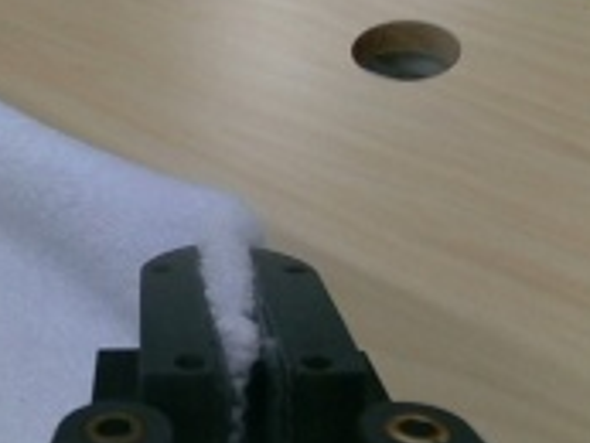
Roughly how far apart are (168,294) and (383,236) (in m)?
0.203

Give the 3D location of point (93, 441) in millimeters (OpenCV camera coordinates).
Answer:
(-18, 20, 65)

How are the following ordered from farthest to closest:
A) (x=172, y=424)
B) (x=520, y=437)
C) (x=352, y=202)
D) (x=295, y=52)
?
(x=295, y=52) > (x=352, y=202) > (x=520, y=437) > (x=172, y=424)

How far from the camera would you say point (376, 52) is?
1.239 ft

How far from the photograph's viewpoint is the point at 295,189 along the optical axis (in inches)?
12.18

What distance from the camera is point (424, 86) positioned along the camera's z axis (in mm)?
351

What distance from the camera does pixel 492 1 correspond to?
0.397 meters

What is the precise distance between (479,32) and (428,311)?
17.2 cm

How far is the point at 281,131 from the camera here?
0.335 m

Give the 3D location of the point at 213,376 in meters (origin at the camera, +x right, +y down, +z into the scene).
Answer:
(-0.009, 0.016, 0.076)

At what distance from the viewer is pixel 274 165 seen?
0.320 m

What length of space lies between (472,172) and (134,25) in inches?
7.90

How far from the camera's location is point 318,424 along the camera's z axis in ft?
0.254

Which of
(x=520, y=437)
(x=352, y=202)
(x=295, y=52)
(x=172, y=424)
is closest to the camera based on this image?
(x=172, y=424)

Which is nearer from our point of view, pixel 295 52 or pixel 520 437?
pixel 520 437

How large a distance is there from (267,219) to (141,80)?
0.118 metres

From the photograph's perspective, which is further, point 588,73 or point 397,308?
point 588,73

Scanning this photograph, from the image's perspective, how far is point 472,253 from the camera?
283 mm

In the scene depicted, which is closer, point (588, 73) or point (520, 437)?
point (520, 437)

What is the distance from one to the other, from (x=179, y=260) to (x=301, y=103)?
0.249m

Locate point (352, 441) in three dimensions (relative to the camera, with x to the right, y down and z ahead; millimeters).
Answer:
(5, 21, 73)

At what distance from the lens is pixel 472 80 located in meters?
0.353

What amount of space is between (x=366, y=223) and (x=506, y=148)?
0.228 feet
